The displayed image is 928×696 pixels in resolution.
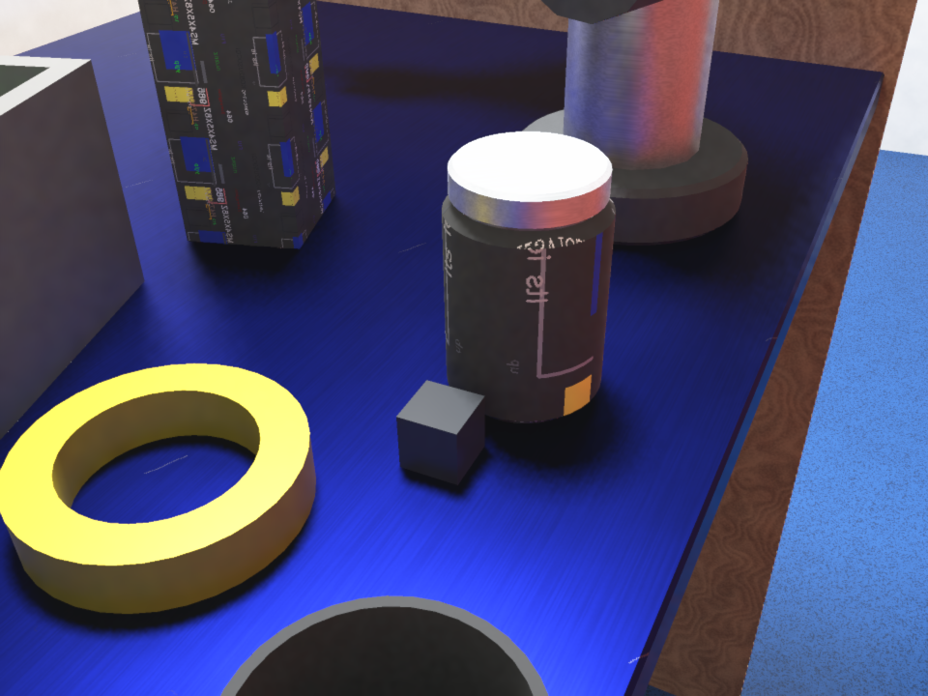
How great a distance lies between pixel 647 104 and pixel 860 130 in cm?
24.6

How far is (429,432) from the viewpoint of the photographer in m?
0.359

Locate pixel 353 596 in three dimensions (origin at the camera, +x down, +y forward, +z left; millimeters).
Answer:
(86, 322, 38)

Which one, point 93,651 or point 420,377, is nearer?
point 93,651

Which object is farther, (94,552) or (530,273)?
(530,273)

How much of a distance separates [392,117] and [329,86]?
9.1cm

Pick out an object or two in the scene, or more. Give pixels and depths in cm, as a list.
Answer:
- jar (527, 273): 35.0 cm

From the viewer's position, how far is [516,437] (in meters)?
0.391

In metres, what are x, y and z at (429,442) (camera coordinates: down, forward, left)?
(0.037, 0.362, 0.013)

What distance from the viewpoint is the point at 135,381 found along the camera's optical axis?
0.387 m

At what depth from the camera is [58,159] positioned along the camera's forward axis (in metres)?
0.417

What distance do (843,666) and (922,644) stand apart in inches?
5.26

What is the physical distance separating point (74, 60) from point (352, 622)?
339 mm

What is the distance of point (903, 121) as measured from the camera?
2791 mm

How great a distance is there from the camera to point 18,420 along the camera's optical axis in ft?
1.331

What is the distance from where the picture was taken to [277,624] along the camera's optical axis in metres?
0.313

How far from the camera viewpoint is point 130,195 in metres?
0.592
